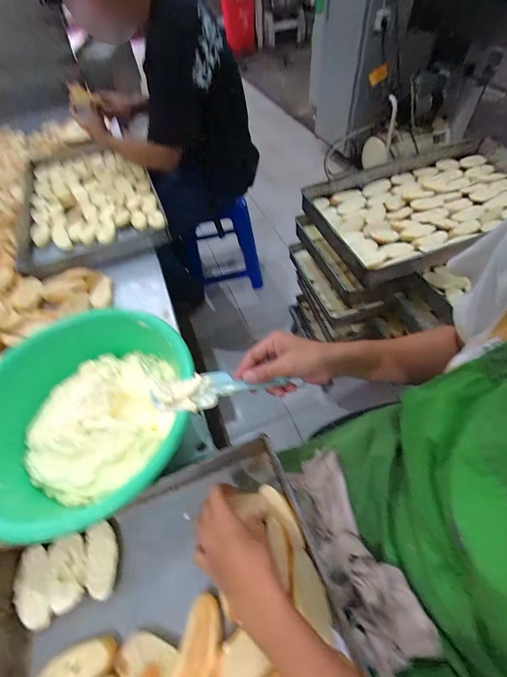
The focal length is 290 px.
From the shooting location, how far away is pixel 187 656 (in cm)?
31.3

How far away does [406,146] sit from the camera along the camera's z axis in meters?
1.81

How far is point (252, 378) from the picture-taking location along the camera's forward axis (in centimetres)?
35.5

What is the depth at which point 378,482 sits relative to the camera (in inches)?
15.86

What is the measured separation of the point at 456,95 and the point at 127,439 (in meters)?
2.54

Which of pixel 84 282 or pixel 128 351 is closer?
pixel 128 351

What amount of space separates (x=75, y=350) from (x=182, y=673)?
43.5 cm

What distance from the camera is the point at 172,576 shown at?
0.37 metres

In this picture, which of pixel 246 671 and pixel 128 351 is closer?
pixel 246 671

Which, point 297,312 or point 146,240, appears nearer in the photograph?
point 146,240

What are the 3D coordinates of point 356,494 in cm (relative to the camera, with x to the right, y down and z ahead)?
(14.3, 21.6, 40.7)

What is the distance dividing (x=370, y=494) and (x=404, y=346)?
0.20 meters

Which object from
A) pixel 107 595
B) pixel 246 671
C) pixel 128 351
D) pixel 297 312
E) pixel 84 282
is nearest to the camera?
pixel 246 671

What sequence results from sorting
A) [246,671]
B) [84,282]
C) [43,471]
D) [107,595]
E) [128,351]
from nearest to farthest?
[246,671] → [107,595] → [43,471] → [128,351] → [84,282]

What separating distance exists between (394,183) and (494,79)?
1587 millimetres

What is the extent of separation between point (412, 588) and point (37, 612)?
44.0cm

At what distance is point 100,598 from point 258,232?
1.73 m

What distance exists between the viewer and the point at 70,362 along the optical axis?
49.0 cm

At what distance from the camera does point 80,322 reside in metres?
0.47

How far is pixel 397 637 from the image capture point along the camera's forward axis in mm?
316

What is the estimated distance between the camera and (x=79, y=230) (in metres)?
0.81

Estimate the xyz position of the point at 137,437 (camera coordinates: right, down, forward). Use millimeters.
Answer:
(-157, 134, 400)

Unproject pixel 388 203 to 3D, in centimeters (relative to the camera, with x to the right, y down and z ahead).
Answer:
(37.6, -37.4, 81.7)
